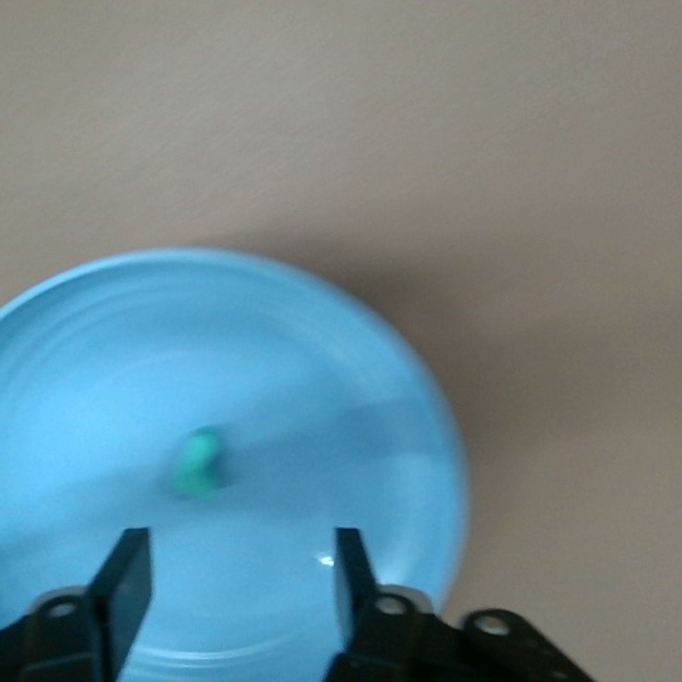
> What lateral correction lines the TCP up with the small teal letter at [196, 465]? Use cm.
2.0 left
